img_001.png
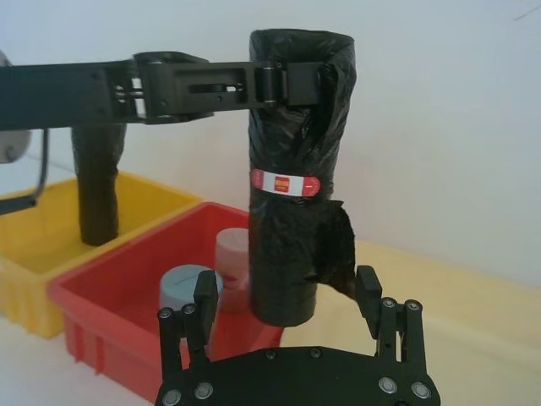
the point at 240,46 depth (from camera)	45.5 centimeters
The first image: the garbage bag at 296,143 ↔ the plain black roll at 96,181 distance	33.0 centimeters
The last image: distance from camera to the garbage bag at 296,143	14.9 centimeters
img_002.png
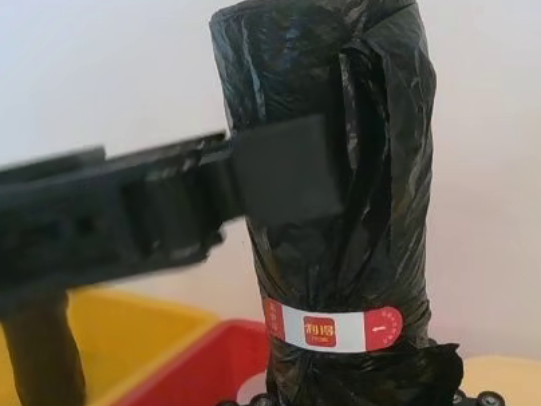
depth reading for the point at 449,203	38.4 centimeters
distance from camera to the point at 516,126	34.1 centimeters
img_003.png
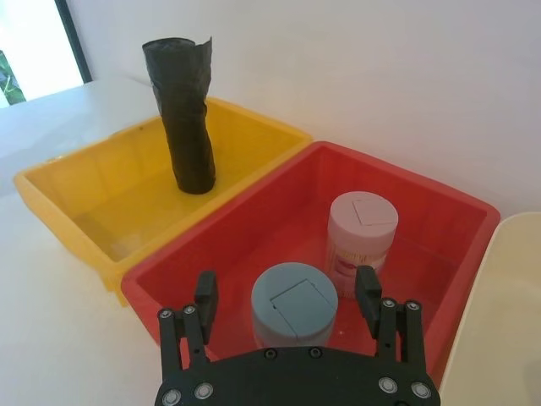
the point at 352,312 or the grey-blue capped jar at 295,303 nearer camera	The grey-blue capped jar at 295,303
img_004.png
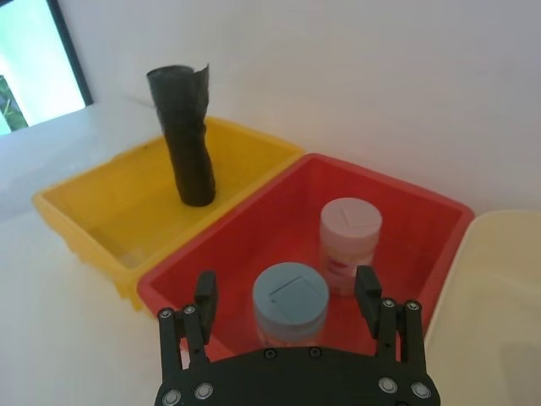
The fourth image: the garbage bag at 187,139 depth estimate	35.6 centimeters
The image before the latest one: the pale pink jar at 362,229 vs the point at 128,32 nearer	The pale pink jar at 362,229
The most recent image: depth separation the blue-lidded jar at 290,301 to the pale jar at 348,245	5.2 centimeters
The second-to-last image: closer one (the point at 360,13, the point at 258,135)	The point at 360,13
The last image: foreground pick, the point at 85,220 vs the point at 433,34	The point at 433,34
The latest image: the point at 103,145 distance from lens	57.6 centimeters
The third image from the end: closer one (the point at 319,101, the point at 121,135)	The point at 319,101
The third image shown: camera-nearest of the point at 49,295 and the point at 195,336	The point at 195,336
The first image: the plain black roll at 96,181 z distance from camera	39.5 centimeters
